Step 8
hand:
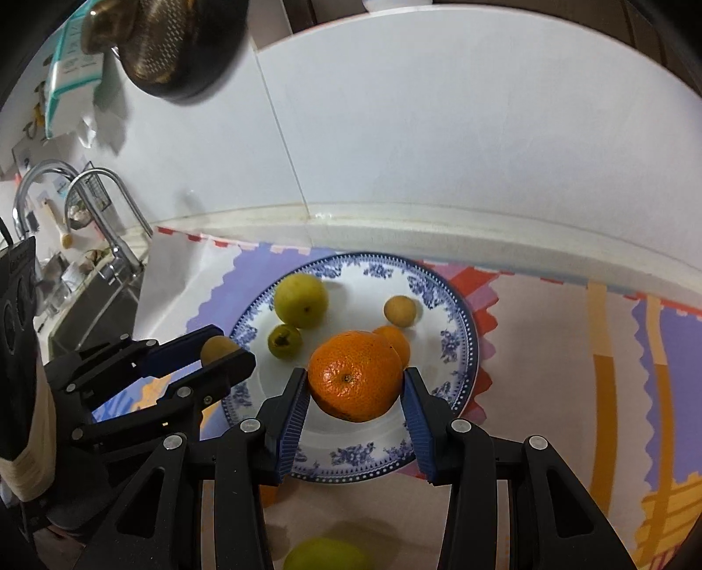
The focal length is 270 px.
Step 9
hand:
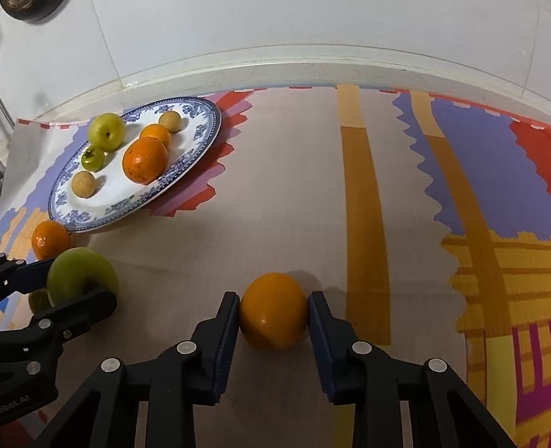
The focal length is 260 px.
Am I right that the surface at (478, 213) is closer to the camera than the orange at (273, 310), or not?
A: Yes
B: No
B
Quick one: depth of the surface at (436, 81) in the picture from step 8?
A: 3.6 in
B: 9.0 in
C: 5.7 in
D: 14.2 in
C
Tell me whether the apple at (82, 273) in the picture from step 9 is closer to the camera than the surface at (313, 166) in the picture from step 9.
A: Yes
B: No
A
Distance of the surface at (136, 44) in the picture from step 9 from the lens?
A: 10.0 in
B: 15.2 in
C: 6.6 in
A
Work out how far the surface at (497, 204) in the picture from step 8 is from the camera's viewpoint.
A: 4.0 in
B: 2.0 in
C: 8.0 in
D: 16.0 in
C
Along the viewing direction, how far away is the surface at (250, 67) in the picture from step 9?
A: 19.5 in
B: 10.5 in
B
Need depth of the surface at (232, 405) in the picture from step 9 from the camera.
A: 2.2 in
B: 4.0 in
B
